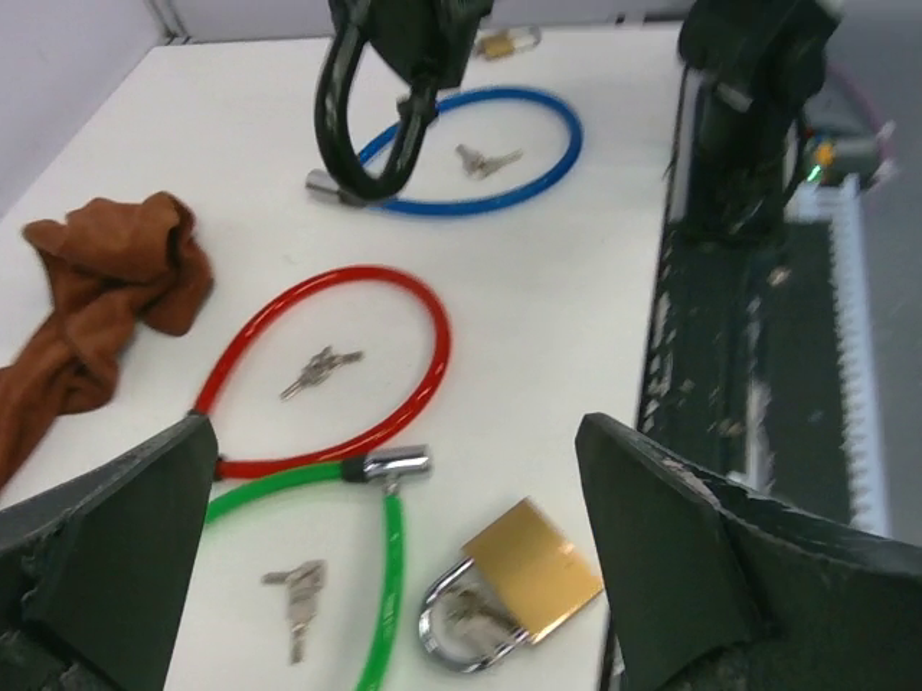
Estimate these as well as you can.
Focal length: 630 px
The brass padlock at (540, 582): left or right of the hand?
Right
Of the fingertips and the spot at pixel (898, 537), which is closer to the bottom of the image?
The spot at pixel (898, 537)
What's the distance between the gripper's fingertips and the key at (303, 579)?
274 mm
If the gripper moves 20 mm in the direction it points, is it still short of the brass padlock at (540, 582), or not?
Yes
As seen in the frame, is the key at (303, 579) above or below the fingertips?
Below
